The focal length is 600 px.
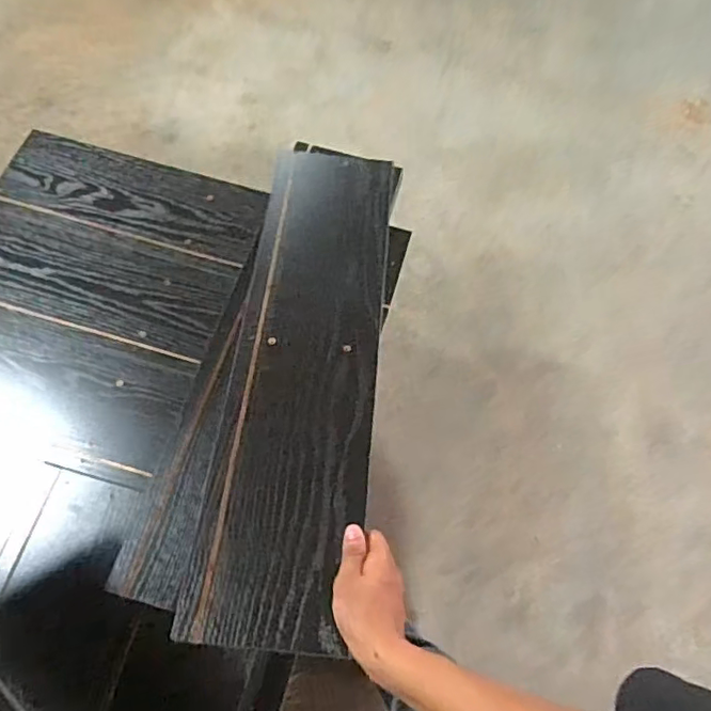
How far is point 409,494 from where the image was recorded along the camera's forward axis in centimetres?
136.7

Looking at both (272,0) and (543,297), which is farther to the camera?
(272,0)

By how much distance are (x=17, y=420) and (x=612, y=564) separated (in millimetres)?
1199

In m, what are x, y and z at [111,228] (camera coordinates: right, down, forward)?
(-0.384, -0.199, 0.952)

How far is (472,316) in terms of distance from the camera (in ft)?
5.03

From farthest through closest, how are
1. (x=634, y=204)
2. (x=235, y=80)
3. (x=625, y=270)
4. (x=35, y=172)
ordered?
(x=235, y=80) > (x=634, y=204) > (x=625, y=270) > (x=35, y=172)

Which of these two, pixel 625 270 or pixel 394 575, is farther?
pixel 625 270

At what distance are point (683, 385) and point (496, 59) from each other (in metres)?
1.06

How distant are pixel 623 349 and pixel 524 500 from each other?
0.44 m

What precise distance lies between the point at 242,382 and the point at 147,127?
1336mm

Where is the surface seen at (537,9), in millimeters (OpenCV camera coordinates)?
(557, -1061, 1853)

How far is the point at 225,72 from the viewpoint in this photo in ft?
5.99

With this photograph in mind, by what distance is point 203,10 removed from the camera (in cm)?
186.9

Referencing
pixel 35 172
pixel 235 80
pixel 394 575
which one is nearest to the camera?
pixel 394 575

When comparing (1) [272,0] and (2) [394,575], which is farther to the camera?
(1) [272,0]

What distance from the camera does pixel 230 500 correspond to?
63.5cm

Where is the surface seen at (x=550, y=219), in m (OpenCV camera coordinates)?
(0.500, -0.350, 1.553)

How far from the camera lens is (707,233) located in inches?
62.37

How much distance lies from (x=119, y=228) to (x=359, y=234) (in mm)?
397

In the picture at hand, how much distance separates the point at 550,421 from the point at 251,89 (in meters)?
1.29

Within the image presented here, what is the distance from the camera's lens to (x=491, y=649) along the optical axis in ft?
4.06

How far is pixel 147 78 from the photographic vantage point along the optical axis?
1783mm

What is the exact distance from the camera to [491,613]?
124.9 centimetres
